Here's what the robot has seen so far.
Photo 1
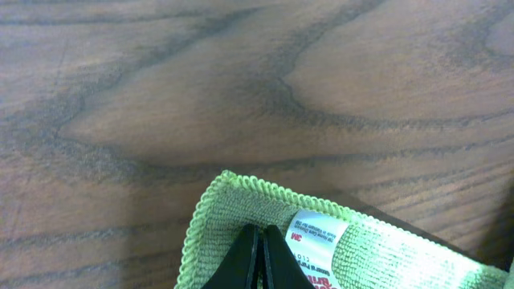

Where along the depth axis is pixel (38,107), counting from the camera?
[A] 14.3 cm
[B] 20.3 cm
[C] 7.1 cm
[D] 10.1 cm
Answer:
[D]
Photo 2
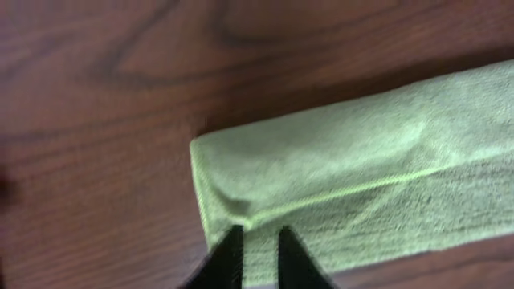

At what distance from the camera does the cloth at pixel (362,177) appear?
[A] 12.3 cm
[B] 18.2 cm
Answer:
[B]
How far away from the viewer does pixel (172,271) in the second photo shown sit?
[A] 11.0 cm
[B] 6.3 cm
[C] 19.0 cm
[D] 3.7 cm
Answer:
[C]
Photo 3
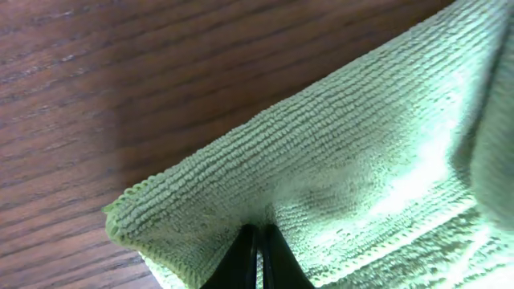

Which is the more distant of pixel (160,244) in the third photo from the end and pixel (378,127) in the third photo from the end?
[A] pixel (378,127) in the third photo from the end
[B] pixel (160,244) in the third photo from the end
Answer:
[A]
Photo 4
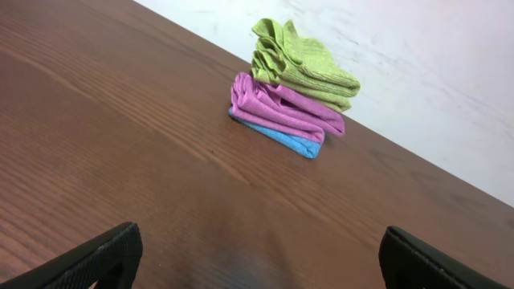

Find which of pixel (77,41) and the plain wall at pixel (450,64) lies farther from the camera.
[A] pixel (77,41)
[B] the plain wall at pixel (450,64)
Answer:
[B]
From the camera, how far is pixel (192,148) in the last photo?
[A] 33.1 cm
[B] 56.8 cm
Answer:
[A]
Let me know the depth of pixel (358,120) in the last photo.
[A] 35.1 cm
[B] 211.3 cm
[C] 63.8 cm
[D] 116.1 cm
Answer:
[C]
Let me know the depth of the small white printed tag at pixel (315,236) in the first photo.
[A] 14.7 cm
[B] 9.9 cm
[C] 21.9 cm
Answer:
[B]
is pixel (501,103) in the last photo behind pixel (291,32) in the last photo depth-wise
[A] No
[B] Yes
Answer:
[B]
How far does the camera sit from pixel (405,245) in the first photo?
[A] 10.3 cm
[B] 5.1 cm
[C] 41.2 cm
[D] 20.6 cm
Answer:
[A]
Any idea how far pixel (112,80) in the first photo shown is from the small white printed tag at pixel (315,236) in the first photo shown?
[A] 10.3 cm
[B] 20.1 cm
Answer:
[A]
